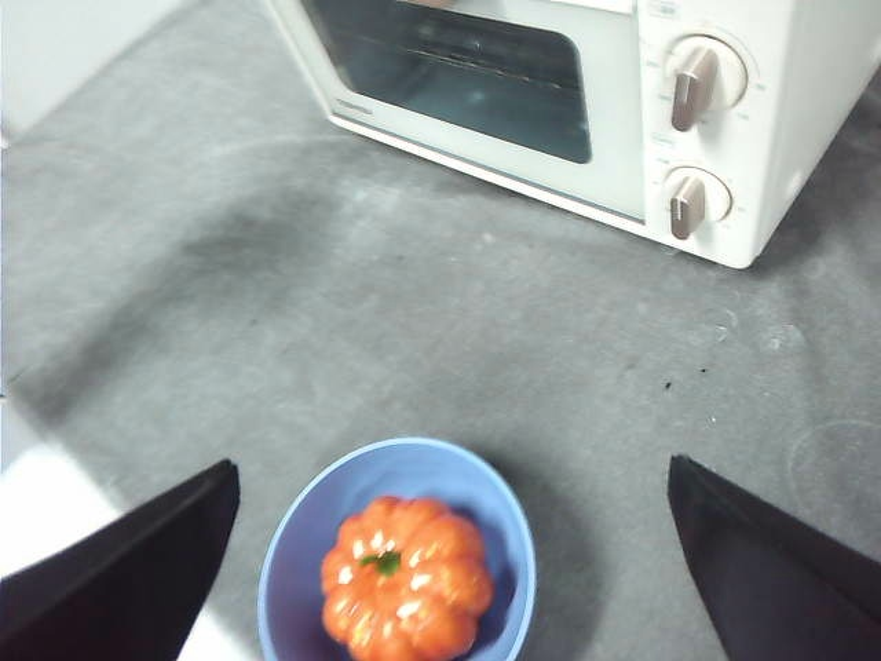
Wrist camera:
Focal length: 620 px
Q1. Current distance from fingertips to the bowl at pixel (402, 467)?
A1. Around 22.6 cm.

Q2. L/R offset to the orange pumpkin at pixel (405, 577) from the tips?
A2. Left by 2.2 cm.

Q3. Along the gripper's pointing direction, how far is the fingertip plane from the orange pumpkin at pixel (405, 577)?
A3. Around 12.0 cm.

